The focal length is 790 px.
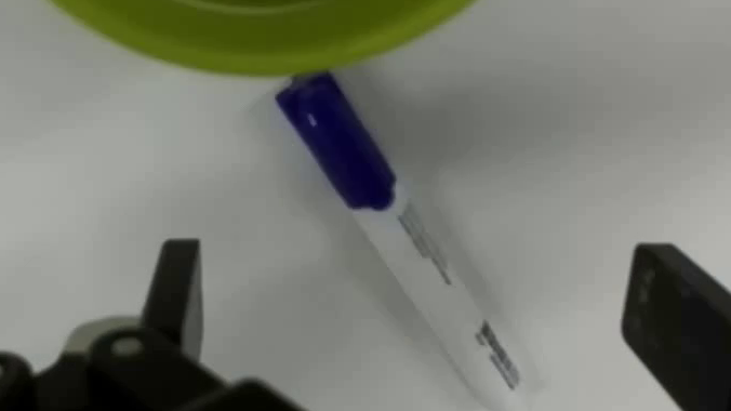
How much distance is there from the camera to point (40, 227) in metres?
0.21

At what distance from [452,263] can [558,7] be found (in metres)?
0.08

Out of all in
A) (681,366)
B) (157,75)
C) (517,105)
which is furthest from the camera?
(517,105)

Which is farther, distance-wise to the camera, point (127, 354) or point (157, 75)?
point (157, 75)

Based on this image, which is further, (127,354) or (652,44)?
(652,44)

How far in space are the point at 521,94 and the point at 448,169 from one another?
0.092ft

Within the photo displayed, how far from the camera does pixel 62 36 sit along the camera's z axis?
0.19 metres

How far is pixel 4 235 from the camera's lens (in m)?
0.21

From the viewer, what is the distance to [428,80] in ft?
0.70

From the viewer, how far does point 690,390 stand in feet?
0.48

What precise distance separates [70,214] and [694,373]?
156 mm

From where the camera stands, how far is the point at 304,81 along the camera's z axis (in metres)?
0.20

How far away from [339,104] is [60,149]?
0.08 m

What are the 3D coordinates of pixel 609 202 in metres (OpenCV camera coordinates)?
(0.069, -0.001, 0.240)

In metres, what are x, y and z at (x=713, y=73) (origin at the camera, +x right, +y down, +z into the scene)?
(0.093, -0.036, 0.226)

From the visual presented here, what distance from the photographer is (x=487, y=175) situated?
9.03 inches

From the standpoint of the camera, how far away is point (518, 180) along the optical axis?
0.23 metres

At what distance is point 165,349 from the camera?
0.11m

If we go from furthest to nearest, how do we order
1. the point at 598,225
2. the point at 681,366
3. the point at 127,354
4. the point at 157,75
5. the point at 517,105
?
1. the point at 598,225
2. the point at 517,105
3. the point at 157,75
4. the point at 681,366
5. the point at 127,354

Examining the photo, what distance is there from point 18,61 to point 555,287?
16.8 centimetres

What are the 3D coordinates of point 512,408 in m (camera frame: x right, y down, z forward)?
(0.047, 0.066, 0.269)

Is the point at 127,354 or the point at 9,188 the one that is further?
the point at 9,188

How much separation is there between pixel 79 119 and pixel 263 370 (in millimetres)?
98
